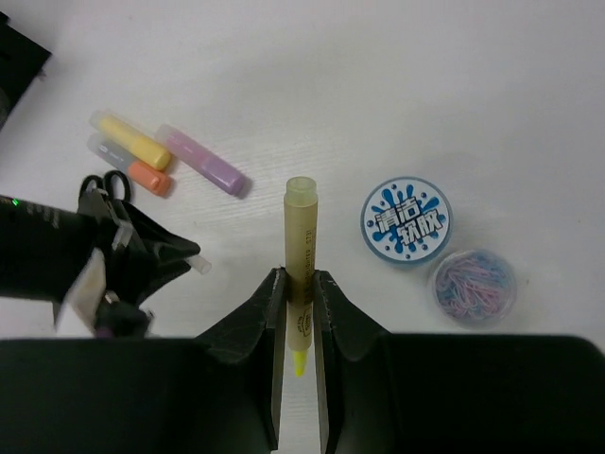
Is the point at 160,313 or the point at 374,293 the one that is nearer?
the point at 374,293

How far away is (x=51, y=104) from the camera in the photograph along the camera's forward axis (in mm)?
454

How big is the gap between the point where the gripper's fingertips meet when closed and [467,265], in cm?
17.7

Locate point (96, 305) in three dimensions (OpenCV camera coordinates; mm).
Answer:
(-95, 38, 173)

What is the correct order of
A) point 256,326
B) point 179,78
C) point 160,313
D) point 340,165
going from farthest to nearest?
point 179,78
point 160,313
point 340,165
point 256,326

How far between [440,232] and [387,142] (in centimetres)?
12.0

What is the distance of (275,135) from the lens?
1.217ft

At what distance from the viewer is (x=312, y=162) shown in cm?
35.8

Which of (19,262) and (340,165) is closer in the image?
(19,262)

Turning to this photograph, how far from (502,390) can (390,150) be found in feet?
1.070

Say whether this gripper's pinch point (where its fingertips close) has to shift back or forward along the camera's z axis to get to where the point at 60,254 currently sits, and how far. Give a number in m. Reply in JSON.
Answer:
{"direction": "forward", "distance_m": 0.061}

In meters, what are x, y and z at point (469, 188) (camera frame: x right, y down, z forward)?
(0.146, -0.032, 0.318)

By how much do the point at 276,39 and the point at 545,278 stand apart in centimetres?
33.5

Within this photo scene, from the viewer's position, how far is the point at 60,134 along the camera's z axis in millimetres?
444

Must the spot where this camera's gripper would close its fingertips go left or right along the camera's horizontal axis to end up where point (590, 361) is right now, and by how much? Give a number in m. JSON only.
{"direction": "right", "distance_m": 0.025}

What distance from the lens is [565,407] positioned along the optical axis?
0.097ft

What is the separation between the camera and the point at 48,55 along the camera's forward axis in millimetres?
462

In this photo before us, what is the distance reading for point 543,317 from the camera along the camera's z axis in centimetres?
29.1

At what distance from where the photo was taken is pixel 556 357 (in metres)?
0.032

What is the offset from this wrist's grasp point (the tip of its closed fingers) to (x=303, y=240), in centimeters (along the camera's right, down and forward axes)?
(0.2, -1.6, -2.1)

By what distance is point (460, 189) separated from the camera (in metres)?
0.319

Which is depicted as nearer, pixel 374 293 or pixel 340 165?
pixel 374 293

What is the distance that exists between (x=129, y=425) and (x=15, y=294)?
233mm

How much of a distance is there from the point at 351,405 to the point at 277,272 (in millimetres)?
87

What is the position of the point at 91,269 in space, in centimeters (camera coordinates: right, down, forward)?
(-10.7, 2.2, 19.1)

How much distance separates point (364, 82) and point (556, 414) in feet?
1.183

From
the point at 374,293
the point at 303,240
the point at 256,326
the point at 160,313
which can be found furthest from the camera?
the point at 160,313
